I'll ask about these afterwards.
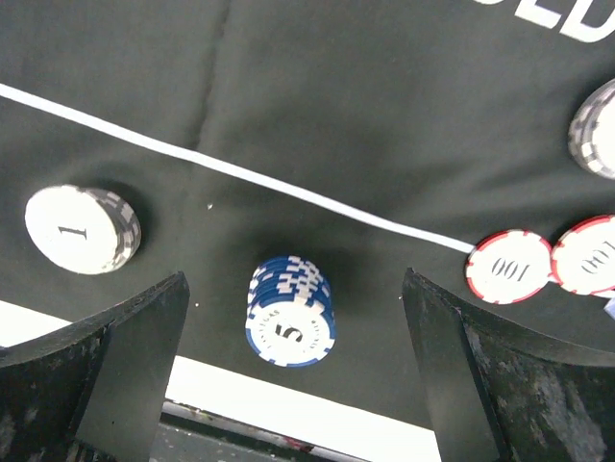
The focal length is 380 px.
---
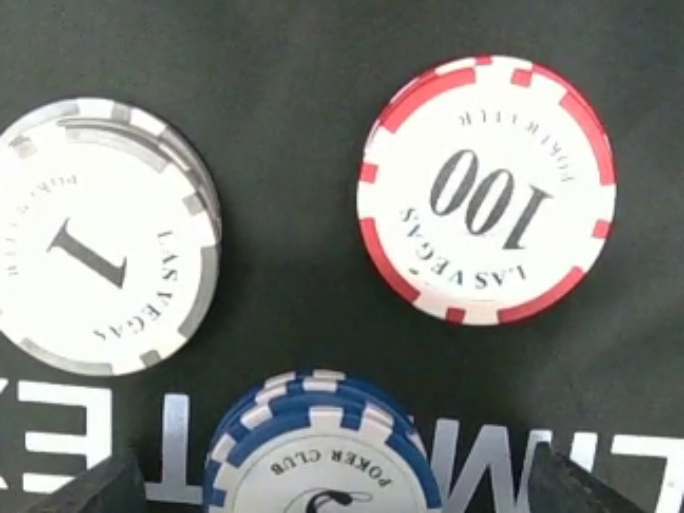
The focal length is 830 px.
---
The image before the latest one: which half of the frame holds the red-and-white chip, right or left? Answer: Right.
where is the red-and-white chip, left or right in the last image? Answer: Right.
